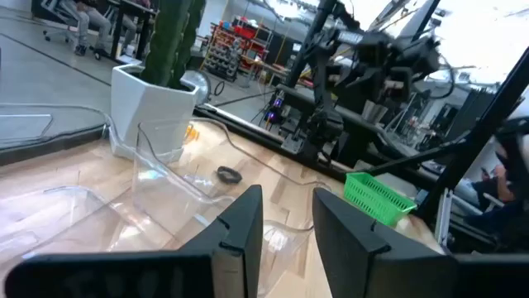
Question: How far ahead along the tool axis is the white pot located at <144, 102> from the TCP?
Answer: 0.321 metres.

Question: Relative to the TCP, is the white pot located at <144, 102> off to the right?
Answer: No.

